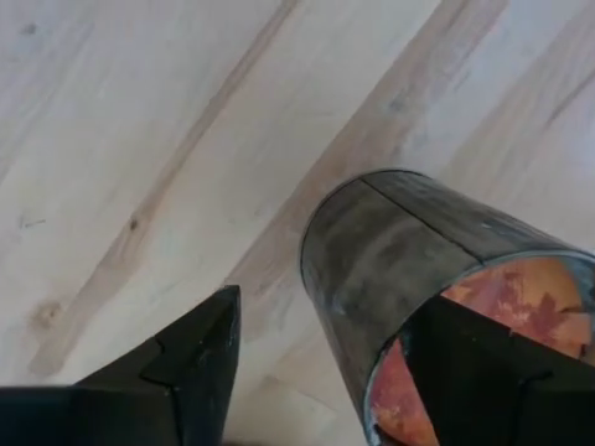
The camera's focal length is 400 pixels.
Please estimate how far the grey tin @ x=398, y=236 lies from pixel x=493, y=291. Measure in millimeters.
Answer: About 43 mm
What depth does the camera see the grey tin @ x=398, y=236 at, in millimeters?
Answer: About 117 mm
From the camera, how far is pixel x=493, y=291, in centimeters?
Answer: About 13.3 cm
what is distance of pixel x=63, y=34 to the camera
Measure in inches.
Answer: About 5.3 in
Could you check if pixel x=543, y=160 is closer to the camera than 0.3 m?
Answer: Yes
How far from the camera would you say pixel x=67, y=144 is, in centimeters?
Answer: About 14.5 cm
